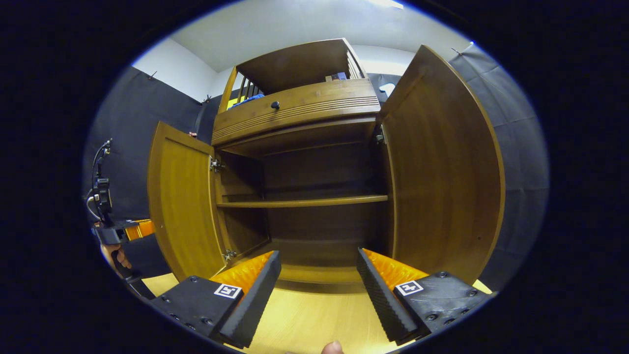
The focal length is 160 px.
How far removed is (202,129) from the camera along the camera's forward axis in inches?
36.69

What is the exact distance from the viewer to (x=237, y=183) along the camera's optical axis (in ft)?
1.919

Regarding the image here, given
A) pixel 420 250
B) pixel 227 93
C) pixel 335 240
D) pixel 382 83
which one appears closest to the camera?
pixel 420 250

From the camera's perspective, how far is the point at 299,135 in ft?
1.518

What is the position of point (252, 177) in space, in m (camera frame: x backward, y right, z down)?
(-0.679, -0.290, -0.017)

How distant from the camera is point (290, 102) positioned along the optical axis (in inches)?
16.06

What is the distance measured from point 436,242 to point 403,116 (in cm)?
22.9

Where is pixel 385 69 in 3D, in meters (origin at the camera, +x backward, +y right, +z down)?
(-0.947, 0.610, -1.118)

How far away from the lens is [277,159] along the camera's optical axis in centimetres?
74.0

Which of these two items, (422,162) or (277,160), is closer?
(422,162)

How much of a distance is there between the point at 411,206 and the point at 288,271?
488 mm

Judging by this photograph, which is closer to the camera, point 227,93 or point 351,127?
point 351,127

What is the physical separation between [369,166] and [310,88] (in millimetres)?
436

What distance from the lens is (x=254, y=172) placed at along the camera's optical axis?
0.697m

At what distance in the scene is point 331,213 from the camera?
731 mm

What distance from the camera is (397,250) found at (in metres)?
0.284

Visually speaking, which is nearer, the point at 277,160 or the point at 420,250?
the point at 420,250

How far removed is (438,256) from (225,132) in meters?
0.644

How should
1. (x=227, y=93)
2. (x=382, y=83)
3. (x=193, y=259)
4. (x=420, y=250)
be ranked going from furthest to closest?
(x=382, y=83), (x=227, y=93), (x=193, y=259), (x=420, y=250)

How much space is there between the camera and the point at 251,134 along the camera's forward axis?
43.4 cm

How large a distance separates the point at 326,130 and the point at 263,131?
0.185m

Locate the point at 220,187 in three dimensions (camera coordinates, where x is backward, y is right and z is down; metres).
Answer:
(-0.491, -0.342, 0.027)

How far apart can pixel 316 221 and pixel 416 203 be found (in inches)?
22.71
